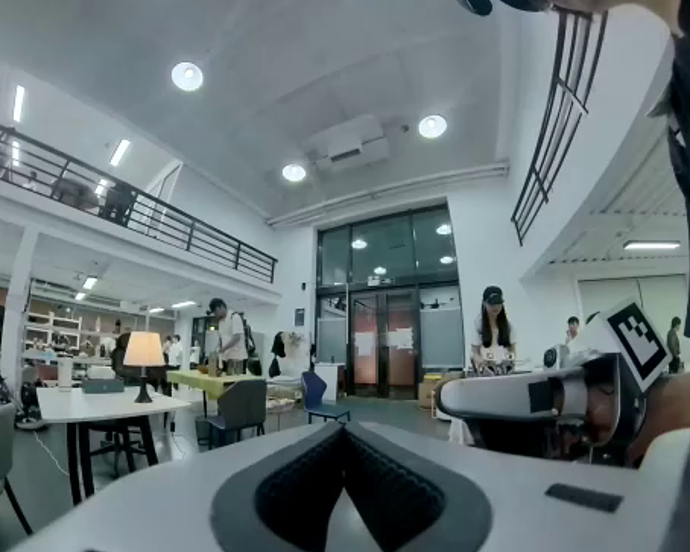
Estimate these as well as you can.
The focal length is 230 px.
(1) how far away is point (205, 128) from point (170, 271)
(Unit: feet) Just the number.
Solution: 11.1
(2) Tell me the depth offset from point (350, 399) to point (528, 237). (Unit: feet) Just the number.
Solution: -3.9
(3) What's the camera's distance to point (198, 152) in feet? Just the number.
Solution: 14.4
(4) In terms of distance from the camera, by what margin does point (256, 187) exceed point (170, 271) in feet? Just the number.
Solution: 8.1
